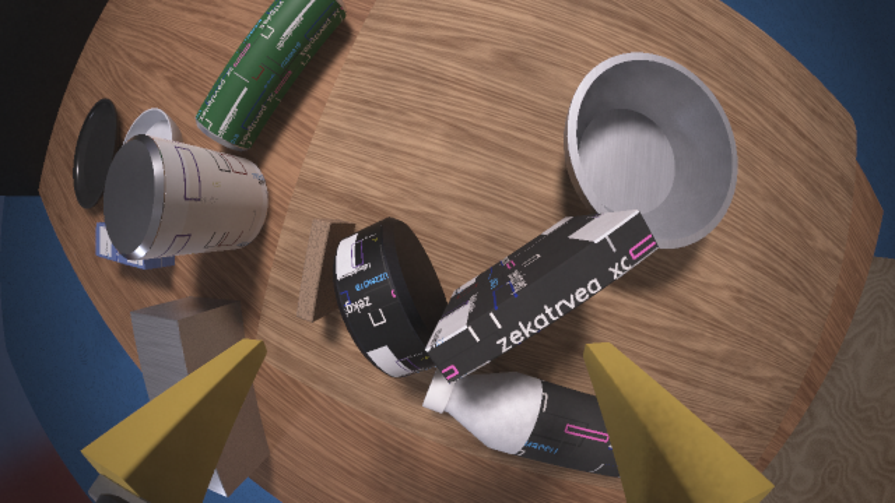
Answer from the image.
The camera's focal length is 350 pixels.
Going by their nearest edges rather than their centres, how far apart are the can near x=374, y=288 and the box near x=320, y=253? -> Around 13 mm
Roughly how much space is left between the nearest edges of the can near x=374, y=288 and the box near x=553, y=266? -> Around 6 mm
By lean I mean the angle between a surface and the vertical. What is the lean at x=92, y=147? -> Around 89 degrees
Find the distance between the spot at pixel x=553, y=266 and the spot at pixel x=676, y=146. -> Around 170 mm
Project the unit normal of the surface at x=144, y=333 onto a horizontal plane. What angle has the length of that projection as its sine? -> Around 0 degrees
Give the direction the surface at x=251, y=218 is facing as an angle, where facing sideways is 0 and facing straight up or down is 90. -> Around 0 degrees
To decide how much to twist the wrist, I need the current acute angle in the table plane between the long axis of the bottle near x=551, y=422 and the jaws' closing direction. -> Around 20 degrees
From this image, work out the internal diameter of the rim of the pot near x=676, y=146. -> Around 104 mm
